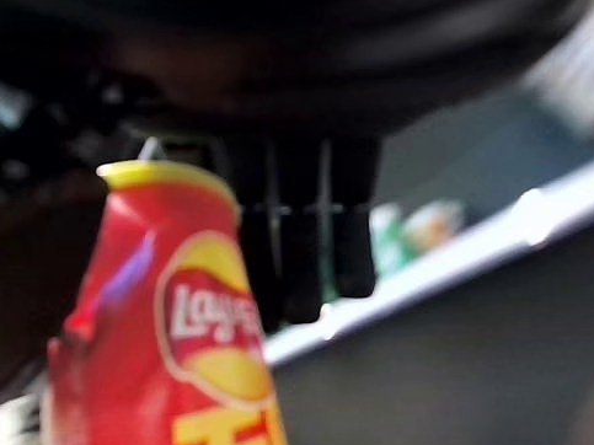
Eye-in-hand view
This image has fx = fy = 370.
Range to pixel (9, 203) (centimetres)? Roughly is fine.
Roughly 6 centimetres.
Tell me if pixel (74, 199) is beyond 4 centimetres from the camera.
Yes.
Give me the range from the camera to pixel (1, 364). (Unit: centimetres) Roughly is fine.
Around 7 centimetres.
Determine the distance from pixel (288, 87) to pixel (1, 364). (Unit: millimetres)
Close to 75 millimetres.
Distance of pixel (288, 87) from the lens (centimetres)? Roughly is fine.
Estimated at 7 centimetres.
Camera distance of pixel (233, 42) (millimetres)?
57 millimetres from the camera.
